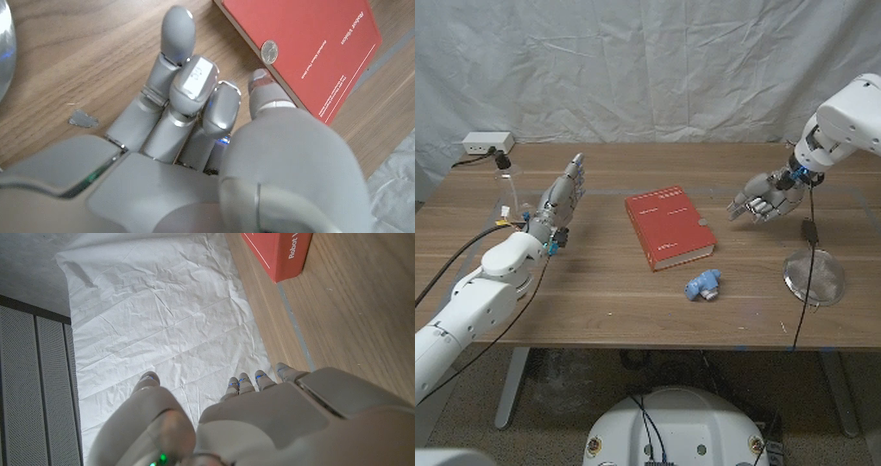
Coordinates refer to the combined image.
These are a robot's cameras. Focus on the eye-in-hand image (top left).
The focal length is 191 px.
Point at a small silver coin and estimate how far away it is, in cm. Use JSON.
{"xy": [269, 50], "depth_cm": 20.8}
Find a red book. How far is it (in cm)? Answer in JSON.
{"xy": [307, 23], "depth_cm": 22.4}
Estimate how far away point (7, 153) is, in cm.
16.6
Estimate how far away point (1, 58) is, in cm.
12.6
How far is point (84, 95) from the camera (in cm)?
17.9
